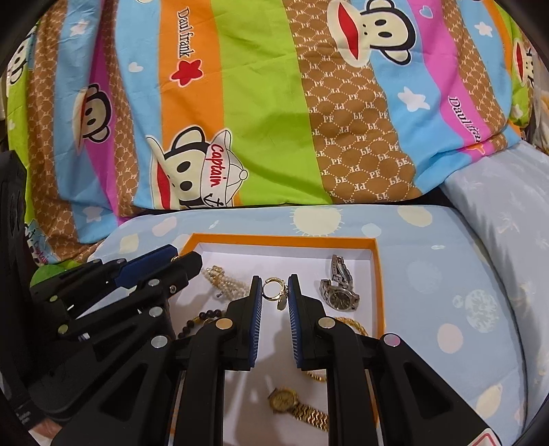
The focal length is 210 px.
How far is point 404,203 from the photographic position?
0.28m

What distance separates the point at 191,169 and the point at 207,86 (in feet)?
0.55

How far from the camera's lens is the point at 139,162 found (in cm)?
39.5

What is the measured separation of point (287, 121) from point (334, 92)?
0.10 m

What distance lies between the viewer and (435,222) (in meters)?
0.22

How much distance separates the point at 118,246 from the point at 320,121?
41.3 centimetres

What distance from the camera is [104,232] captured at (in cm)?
45.0

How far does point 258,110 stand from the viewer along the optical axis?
12.47 inches

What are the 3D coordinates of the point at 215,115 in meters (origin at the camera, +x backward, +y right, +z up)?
(-0.333, -0.109, 0.209)

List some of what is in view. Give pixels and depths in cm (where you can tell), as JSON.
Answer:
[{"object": "gold chain", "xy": [353, 324]}, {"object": "silver watch", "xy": [338, 295], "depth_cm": 16.9}, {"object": "gold watch", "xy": [295, 407], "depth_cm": 11.1}, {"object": "gold ring earring", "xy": [271, 285]}]

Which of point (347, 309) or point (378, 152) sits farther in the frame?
point (378, 152)

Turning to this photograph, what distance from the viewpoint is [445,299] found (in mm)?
149

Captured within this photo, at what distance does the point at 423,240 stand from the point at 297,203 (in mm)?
197

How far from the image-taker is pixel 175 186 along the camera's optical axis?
1.194ft

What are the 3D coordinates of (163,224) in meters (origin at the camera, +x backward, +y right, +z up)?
(-0.323, -0.188, 0.011)

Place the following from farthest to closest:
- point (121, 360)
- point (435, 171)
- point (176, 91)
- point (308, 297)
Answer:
point (176, 91) → point (435, 171) → point (308, 297) → point (121, 360)

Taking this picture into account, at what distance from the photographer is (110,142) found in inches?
16.50

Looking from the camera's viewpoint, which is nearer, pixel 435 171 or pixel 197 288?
pixel 197 288
